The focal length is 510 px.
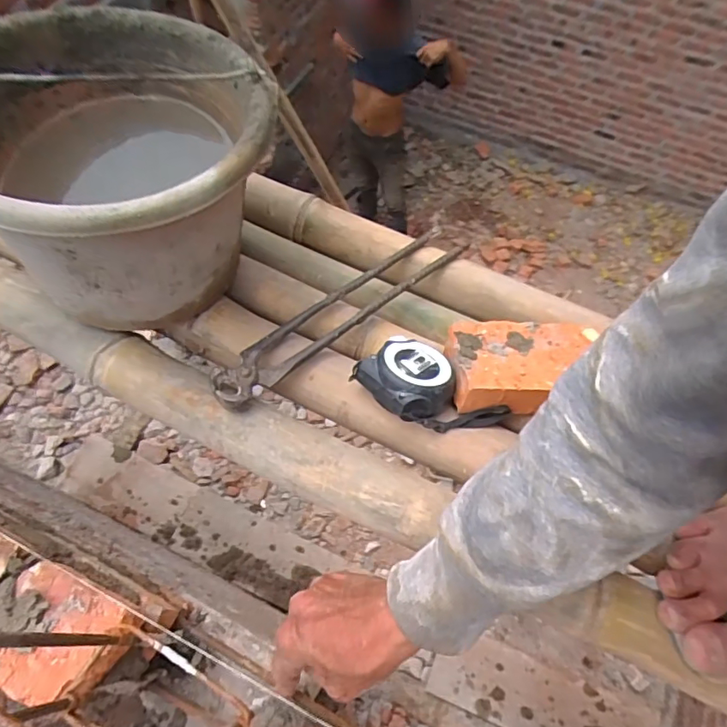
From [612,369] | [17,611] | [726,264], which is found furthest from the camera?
[17,611]

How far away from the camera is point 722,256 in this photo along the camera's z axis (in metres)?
0.222

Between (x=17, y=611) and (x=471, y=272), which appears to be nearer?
(x=17, y=611)

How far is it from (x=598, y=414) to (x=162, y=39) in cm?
52.5

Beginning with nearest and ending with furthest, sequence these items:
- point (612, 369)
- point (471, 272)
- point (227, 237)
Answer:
point (612, 369) < point (227, 237) < point (471, 272)

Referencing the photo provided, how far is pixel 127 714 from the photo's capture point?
0.504m

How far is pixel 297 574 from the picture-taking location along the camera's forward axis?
8.957 ft

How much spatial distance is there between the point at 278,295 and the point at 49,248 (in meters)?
0.227

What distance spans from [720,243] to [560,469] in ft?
0.482

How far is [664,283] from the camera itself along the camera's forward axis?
26.4cm

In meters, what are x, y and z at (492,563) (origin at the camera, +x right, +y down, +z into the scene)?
(0.083, 0.129, 0.329)

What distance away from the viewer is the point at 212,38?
479 mm

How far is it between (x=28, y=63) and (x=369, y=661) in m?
0.589

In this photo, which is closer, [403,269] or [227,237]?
[227,237]

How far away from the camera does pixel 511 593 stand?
32.3 centimetres

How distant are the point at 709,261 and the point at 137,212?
323 millimetres

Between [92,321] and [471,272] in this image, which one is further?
[471,272]

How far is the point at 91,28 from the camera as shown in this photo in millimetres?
492

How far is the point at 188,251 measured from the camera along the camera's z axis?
0.422 metres

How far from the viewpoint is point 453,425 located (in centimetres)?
47.3

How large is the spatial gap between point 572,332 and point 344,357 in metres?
0.227

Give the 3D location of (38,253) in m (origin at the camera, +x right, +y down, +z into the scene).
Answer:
(-0.240, -0.081, 0.377)

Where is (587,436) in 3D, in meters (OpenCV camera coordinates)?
(0.131, 0.043, 0.299)
